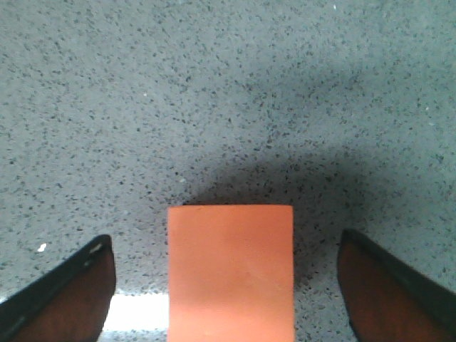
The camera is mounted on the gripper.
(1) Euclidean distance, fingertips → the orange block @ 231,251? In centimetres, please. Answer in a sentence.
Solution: I'd put it at 4.8 cm.
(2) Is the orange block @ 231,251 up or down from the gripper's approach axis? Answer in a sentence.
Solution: Shift down.
